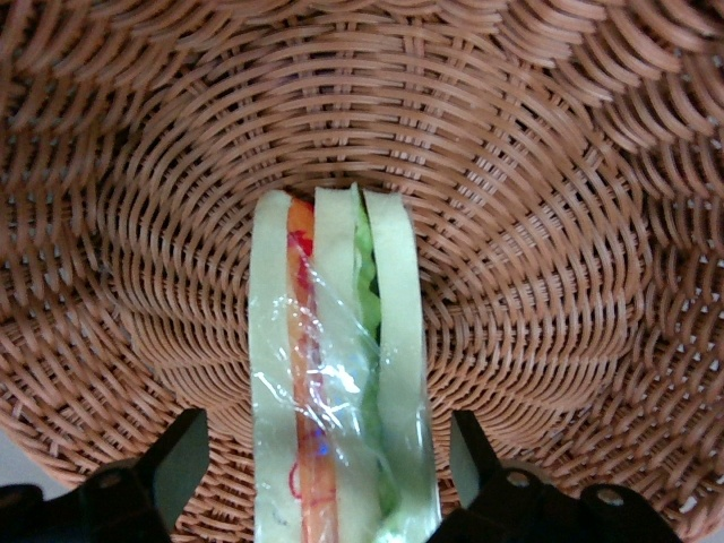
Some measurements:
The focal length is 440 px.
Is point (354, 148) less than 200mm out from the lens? yes
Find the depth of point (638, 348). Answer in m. 0.169m
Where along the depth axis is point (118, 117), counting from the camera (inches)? 5.5in
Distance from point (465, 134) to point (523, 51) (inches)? 1.1in
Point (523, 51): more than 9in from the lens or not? no
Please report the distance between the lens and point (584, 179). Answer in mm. 139mm
